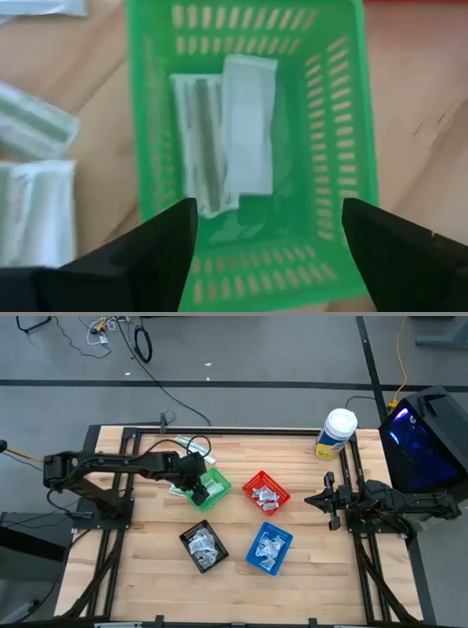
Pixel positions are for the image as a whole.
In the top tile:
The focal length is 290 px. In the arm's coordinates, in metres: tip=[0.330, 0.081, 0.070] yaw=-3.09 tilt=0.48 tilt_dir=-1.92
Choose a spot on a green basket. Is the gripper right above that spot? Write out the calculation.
Green basket: at (338, 134)
Going straight down, the gripper lands at: (239, 203)
Offset right in the image ≈ 0.050 m
Offset up in the image ≈ 0.040 m
Image right, in the arm's axes = (cos(yaw), sin(yaw)) = (cos(-3.09), sin(-3.09)) = (-0.999, -0.052)
Image up, in the arm's axes = (-sin(yaw), cos(yaw)) = (0.052, -0.999)
Move = offset right * image right + offset up * image up = 0.050 * (-0.999, -0.052) + 0.040 * (0.052, -0.999) = (-0.048, -0.043) m
Target = tip + move = (0.330, 0.081) + (-0.048, -0.043) = (0.282, 0.038) m
Length of the move = sqrt((-0.048)^2 + (-0.043)^2) = 0.064 m
Lined up (within 0.02 m)? 0.064 >= 0.02, so no
